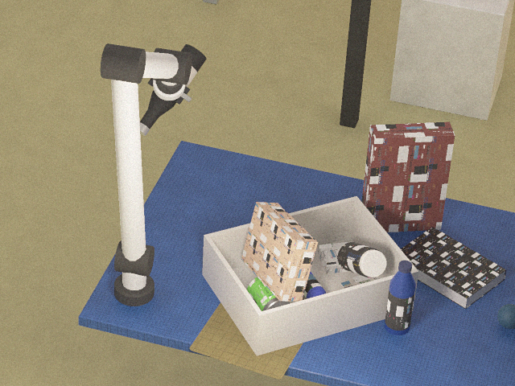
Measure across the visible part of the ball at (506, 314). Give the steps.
True span ≈ 5.1 cm
Opposite edges: (506, 305), (506, 327)
Span in the image = 327 - 305 = 22 px
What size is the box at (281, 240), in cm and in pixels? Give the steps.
True span ≈ 17.8 cm
Opposite edges: (269, 289), (289, 213)
Span in the image = sqrt((289 - 269)^2 + (289 - 213)^2) = 79 px
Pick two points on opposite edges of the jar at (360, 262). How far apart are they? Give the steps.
True span ≈ 6.4 cm
Opposite edges: (357, 273), (366, 246)
Span in the image = sqrt((366 - 357)^2 + (273 - 246)^2) = 28 px
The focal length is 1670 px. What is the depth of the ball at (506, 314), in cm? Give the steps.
Distance = focal length * true span / span in the image = 1670 * 5.1 / 22 = 387.1 cm
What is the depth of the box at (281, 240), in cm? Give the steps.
Distance = focal length * true span / span in the image = 1670 * 17.8 / 79 = 376.3 cm
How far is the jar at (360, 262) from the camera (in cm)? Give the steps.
Distance = focal length * true span / span in the image = 1670 * 6.4 / 28 = 381.7 cm
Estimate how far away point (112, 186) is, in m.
5.230
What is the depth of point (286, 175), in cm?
424.0
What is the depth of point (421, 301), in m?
3.880
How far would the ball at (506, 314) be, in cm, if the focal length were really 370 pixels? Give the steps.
Distance = focal length * true span / span in the image = 370 * 5.1 / 22 = 85.8 cm
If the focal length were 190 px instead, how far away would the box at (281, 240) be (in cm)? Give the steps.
Distance = focal length * true span / span in the image = 190 * 17.8 / 79 = 42.8 cm
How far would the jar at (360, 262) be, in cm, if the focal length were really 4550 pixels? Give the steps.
Distance = focal length * true span / span in the image = 4550 * 6.4 / 28 = 1040.0 cm
